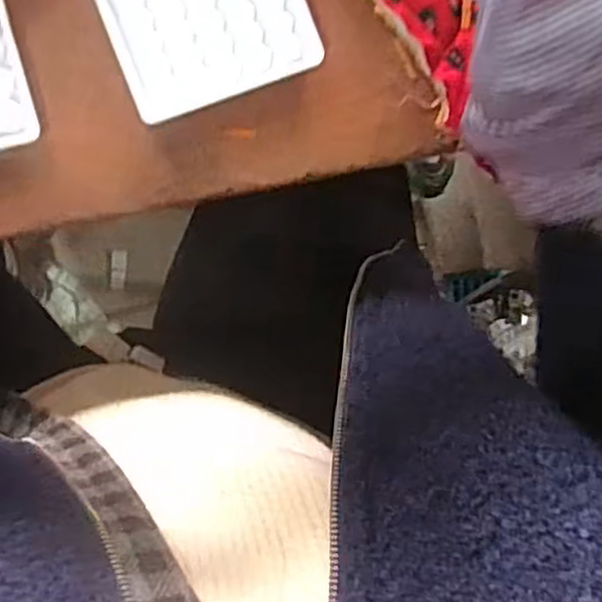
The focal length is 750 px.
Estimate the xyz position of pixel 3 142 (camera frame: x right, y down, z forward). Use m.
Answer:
(-0.143, -0.076, 0.363)

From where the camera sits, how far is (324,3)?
381mm

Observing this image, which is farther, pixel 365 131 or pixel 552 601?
pixel 365 131

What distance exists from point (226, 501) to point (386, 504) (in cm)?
8.0

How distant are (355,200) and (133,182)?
25.8 centimetres

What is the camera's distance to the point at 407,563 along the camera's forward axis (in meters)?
0.27

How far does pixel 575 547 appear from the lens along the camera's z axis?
230 millimetres

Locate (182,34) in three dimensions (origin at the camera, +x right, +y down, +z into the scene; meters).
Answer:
(-0.058, -0.131, 0.368)

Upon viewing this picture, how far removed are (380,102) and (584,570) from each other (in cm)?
24.7

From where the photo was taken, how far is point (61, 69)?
362mm

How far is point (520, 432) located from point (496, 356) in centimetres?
4.8

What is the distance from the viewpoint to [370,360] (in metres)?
0.35

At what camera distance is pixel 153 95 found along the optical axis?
366 mm

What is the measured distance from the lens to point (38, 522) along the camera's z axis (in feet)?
0.86

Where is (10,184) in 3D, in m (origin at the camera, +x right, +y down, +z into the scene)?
(-0.140, -0.057, 0.364)

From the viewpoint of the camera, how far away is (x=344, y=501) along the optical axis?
0.991 ft

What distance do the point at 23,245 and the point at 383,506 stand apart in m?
0.88

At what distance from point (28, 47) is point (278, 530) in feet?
0.83

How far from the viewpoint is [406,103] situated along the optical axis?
1.264ft
